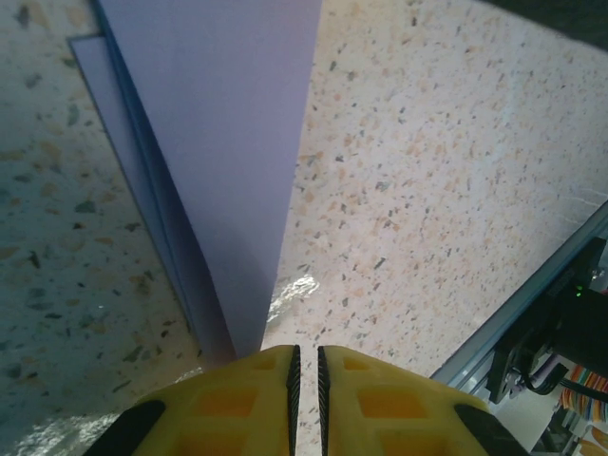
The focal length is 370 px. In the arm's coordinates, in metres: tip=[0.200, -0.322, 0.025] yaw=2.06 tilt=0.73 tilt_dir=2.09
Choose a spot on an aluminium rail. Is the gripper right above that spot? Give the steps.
Aluminium rail: pixel (515, 312)
Where the gripper would land: (274, 333)
Offset right in the image ≈ 0.212 m
Offset up in the image ≈ -0.104 m (measured in the arm's xy plane; from this camera angle, the point appears above the landing spot)
Image right, in the arm's axes = (cos(yaw), sin(yaw)) = (cos(2.06), sin(2.06)) = (-0.470, 0.883)
Image up, in the arm's axes = (-sin(yaw), cos(yaw)) = (-0.883, -0.470)
Move = offset right × image right + offset up × image up = 0.212 × (-0.470, 0.883) + (-0.104) × (-0.883, -0.470) = (-0.008, 0.236) m
New position = tip + move = (0.200, -0.322) + (-0.008, 0.236) = (0.192, -0.086) m
Distance to move = √((-0.008)² + 0.236²) = 0.236 m
Lined up (within 0.02 m)? 0.236 ≥ 0.02, so no
